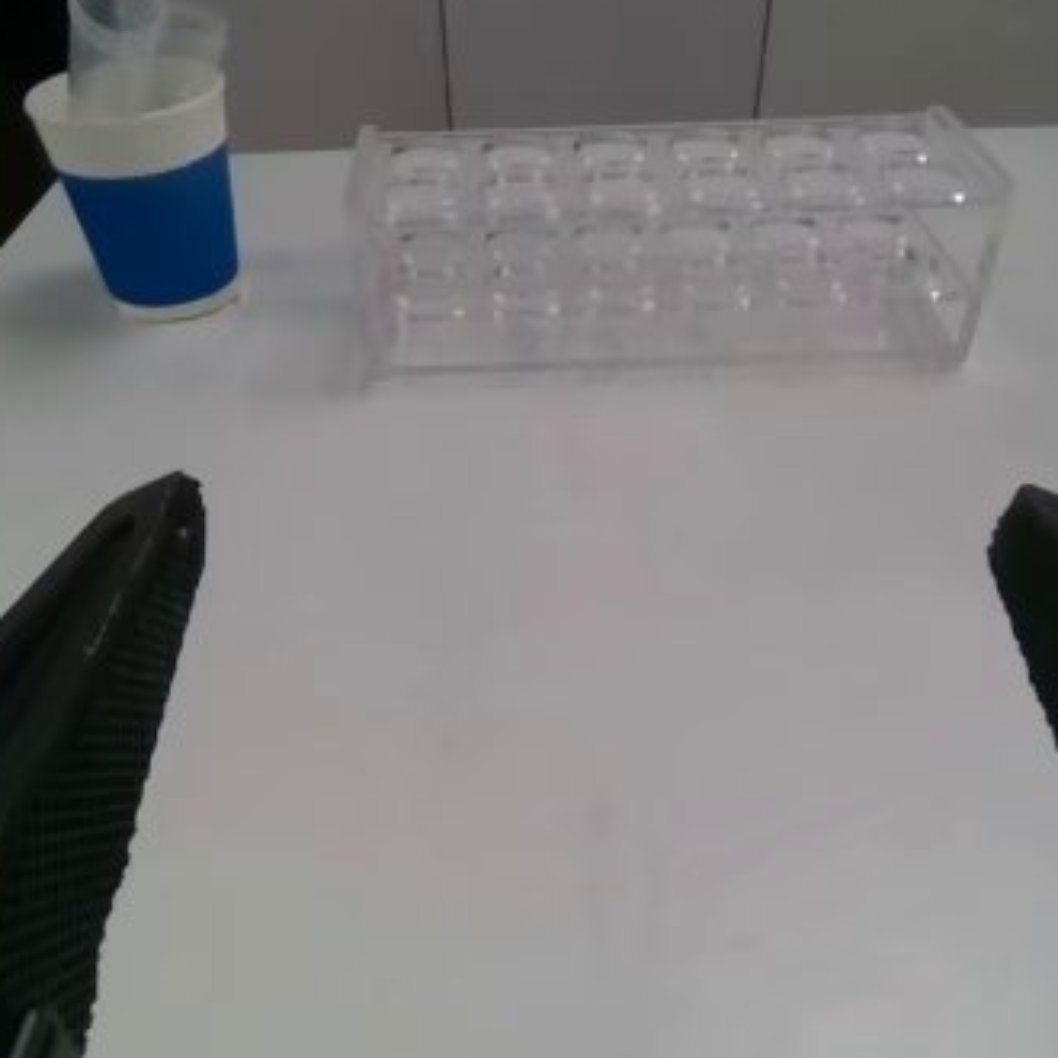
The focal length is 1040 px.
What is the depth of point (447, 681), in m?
0.296
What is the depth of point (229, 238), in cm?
44.9
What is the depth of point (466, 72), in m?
1.321
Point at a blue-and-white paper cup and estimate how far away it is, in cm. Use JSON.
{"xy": [139, 165], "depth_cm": 40.2}
